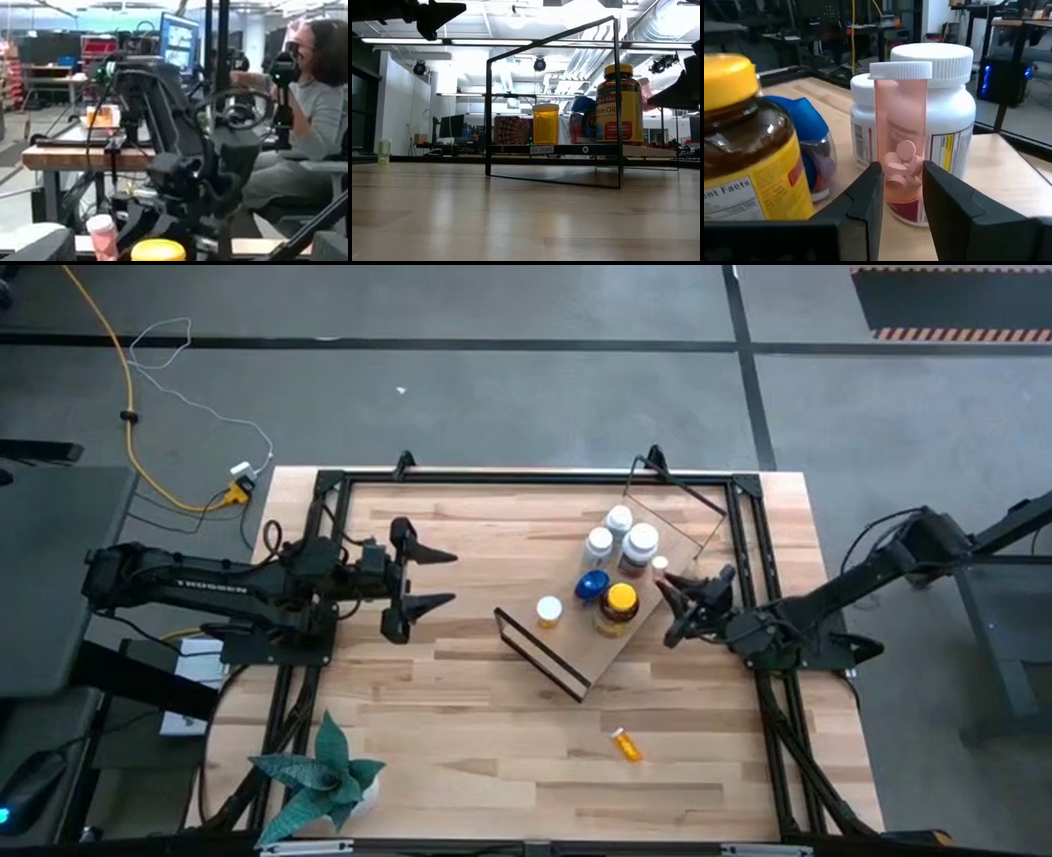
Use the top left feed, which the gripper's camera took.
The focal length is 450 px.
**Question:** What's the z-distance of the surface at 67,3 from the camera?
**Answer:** Approx. 523 cm.

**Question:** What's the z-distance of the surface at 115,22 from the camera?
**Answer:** Approx. 532 cm.

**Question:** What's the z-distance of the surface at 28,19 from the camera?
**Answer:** Approx. 531 cm.

